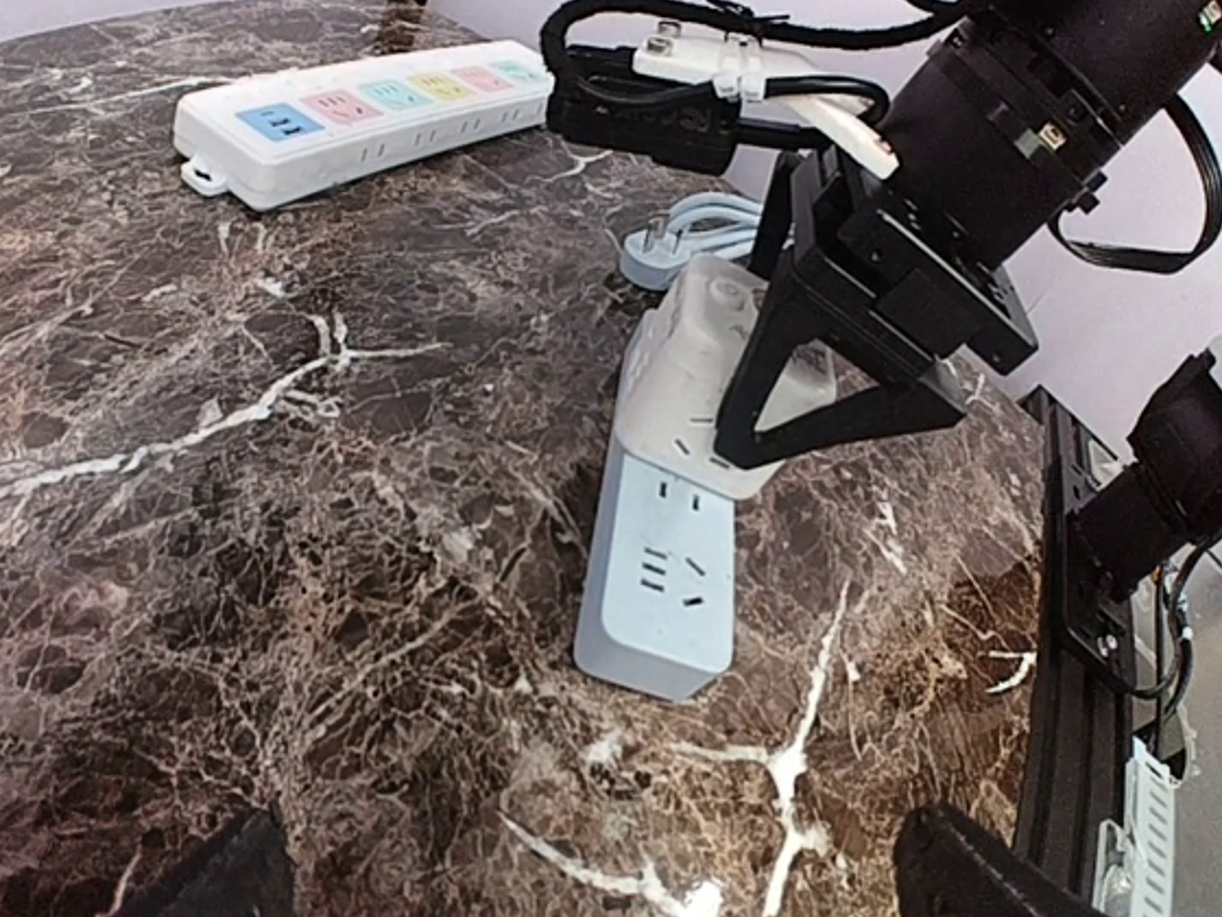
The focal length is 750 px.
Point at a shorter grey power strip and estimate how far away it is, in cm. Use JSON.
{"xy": [655, 634], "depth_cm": 21.3}
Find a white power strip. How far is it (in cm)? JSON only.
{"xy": [271, 140], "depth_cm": 29.8}
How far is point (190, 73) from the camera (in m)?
0.373
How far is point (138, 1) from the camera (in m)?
0.424
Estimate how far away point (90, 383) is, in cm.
21.7
